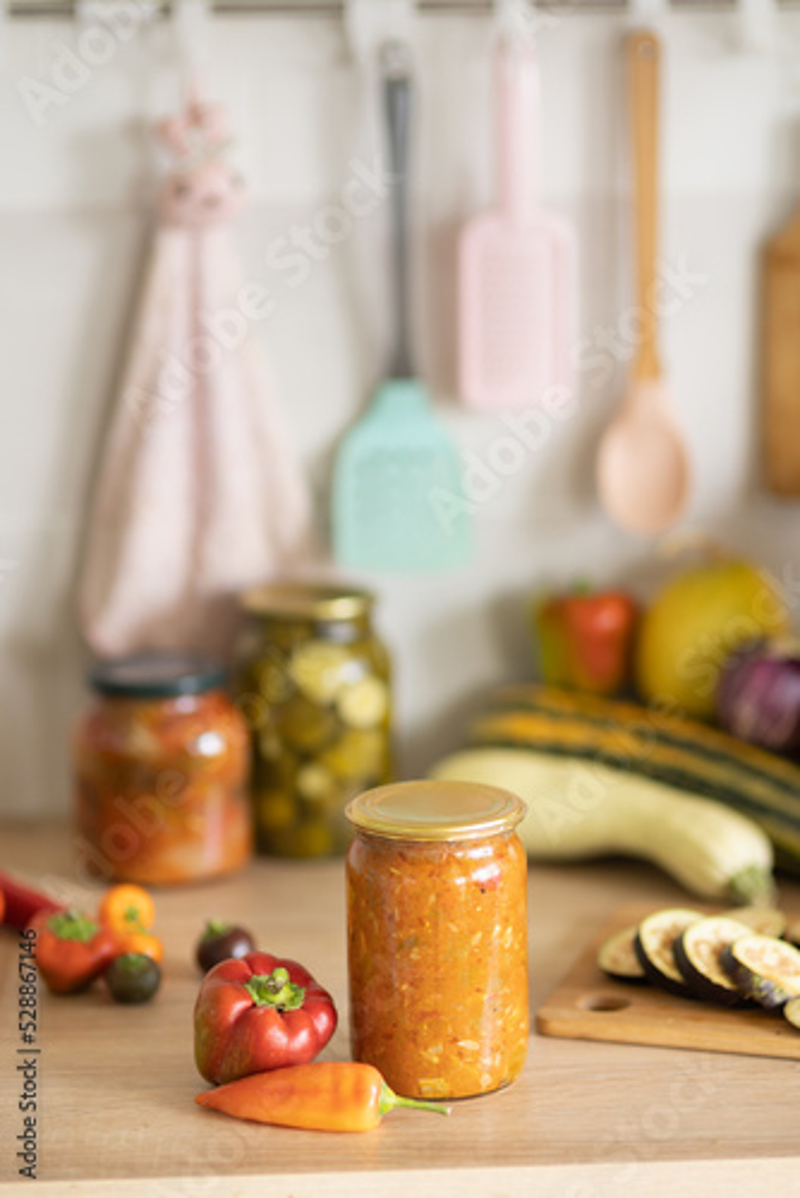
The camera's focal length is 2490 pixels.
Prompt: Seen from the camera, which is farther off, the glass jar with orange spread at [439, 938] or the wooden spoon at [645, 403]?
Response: The wooden spoon is the farther one.

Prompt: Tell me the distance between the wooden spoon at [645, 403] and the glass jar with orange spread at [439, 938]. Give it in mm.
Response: ~493 mm

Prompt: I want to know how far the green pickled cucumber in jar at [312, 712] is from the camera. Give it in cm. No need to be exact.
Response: Approximately 148 cm.

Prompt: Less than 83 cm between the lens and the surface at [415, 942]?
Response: No

